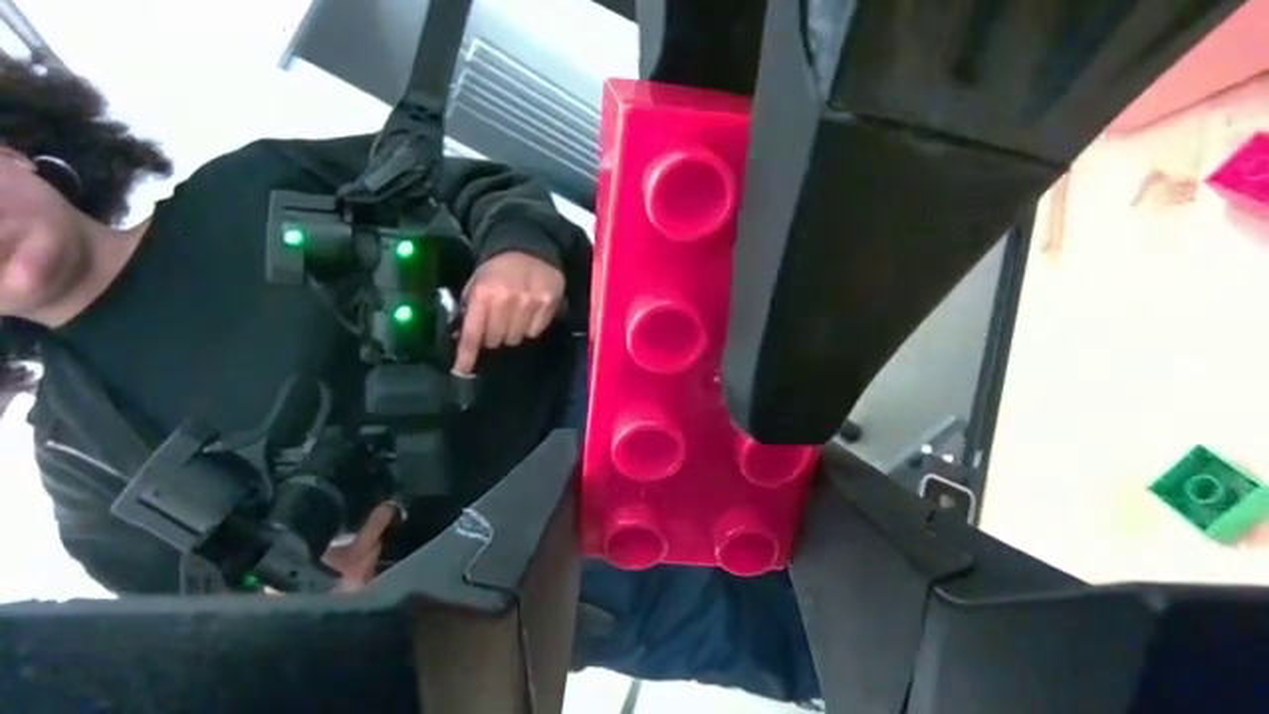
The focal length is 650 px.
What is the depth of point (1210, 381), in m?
0.328
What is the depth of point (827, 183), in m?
0.053
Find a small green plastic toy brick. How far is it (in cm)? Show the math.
Location: (1210, 492)
Endpoints: (1193, 522), (1234, 469)
Span in pixels = √((1234 - 1193)² + (522 - 469)²) = 67 px
True span ≈ 3.0 cm
Distance = focal length · true span / span in pixels = 650 · 3.0 / 67 = 29.1 cm
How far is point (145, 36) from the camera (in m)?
2.508
